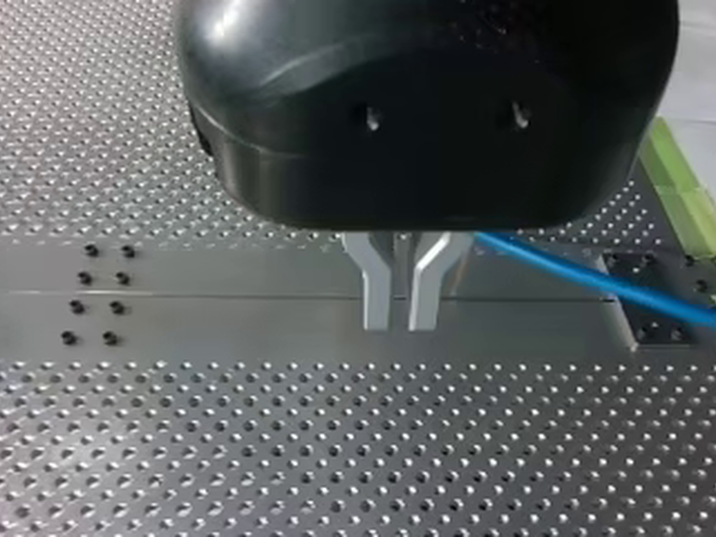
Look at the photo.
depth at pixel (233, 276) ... 57 cm
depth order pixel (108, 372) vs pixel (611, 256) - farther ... Pixel (611, 256)
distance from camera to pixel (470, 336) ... 55 cm
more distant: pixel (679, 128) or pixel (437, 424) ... Pixel (679, 128)
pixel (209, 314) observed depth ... 54 cm
